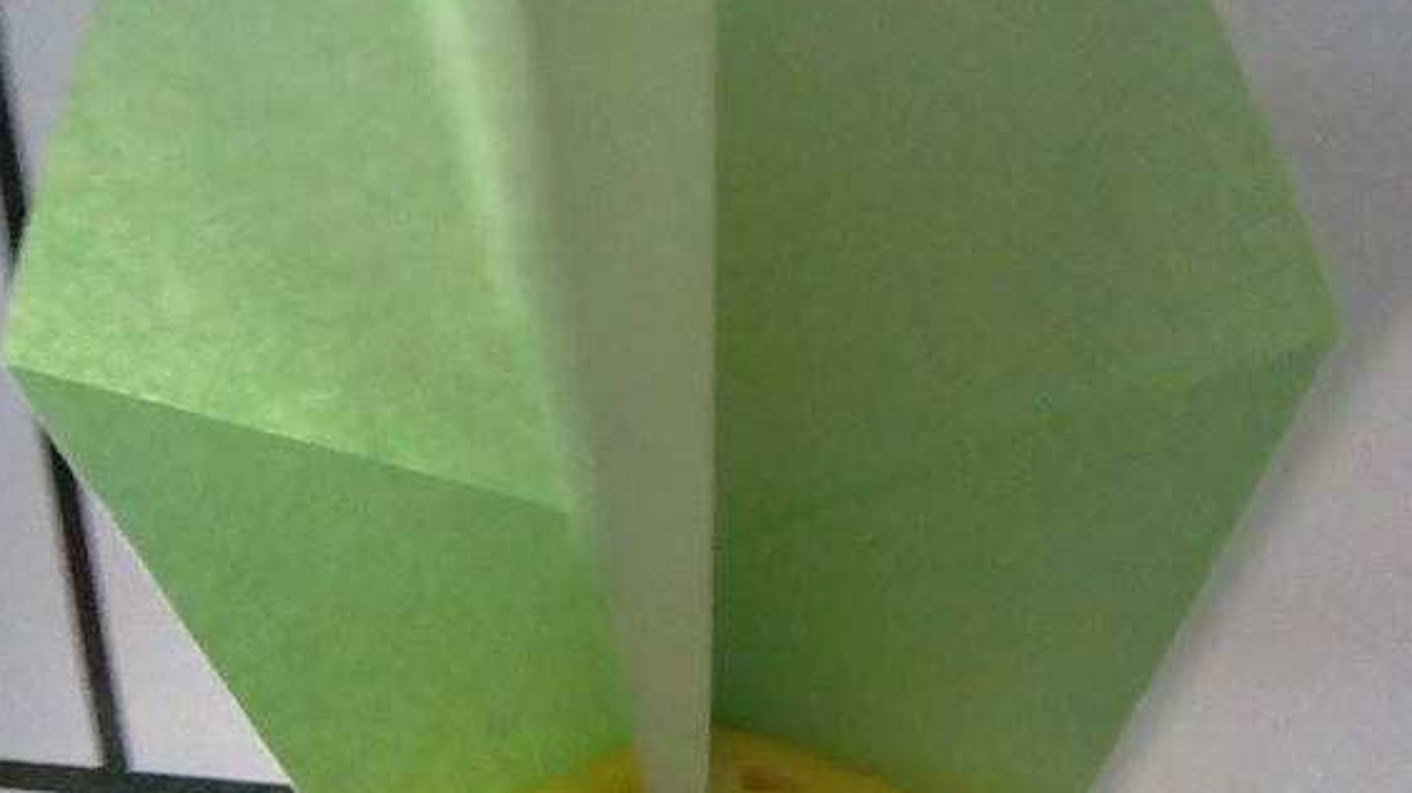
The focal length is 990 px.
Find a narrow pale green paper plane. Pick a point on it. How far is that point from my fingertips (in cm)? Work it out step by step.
Where the fingertips would meet: pixel (692, 788), depth ~ 9.3 cm
Narrow pale green paper plane: pixel (516, 449), depth ~ 8.0 cm
Forward = object depth - fingertip depth = 8.0 - 9.3 = -1.3 cm
Right of the fingertips ~ -1.5 cm
Down from the fingertips ~ -3.2 cm
Straight-line distance = sqrt(forward**2 + right**2 + down**2) = sqrt((-1.3)**2 + (-1.5)**2 + (-3.2)**2) = 3.8 cm
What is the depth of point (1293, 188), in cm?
7.5
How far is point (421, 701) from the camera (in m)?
0.089
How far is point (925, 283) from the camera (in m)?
0.078
